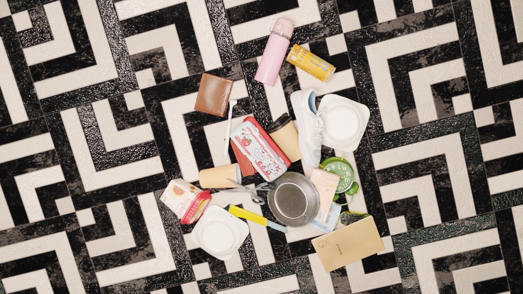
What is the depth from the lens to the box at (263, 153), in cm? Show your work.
Edges: (234, 129), (275, 179)
Actual size across the line of sight ≈ 19.9 cm
Size in the image = √((275 − 234)² + (179 − 129)²) = 65 px
Focal length ≈ 370 px
Depth = focal length × actual size / size in the image = 370 × 19.9 / 65 = 113.3 cm
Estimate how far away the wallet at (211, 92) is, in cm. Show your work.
Edges: (218, 76), (209, 113)
Actual size across the line of sight ≈ 12.2 cm
Size in the image = √((218 − 209)² + (113 − 76)²) = 38 px
Depth = focal length × actual size / size in the image = 370 × 12.2 / 38 = 118.8 cm
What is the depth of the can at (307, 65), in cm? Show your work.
Edges: (289, 51), (331, 75)
Actual size across the line of sight ≈ 14.9 cm
Size in the image = √((331 − 289)² + (75 − 51)²) = 48 px
Depth = focal length × actual size / size in the image = 370 × 14.9 / 48 = 114.9 cm
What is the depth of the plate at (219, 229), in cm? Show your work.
Edges: (199, 219), (240, 247)
Actual size across the line of sight ≈ 16.2 cm
Size in the image = √((240 − 199)² + (247 − 219)²) = 50 px
Depth = focal length × actual size / size in the image = 370 × 16.2 / 50 = 119.9 cm
